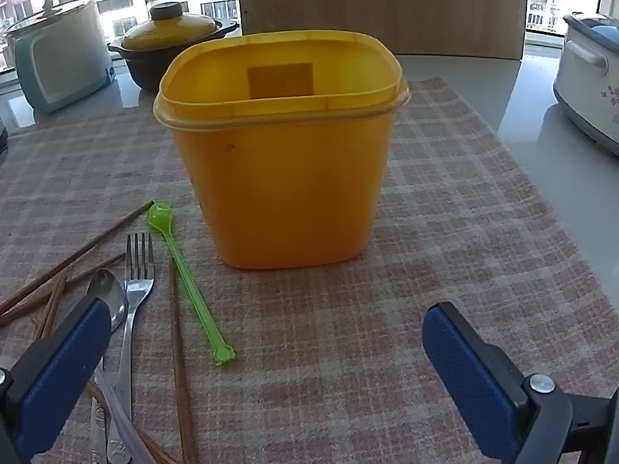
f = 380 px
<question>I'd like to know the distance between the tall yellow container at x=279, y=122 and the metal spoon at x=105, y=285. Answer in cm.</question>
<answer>I get 18.2 cm.</answer>
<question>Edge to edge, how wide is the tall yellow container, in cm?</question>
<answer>It measures about 11.7 cm.</answer>
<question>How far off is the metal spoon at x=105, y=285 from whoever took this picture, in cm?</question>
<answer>Depth: 26.0 cm.</answer>
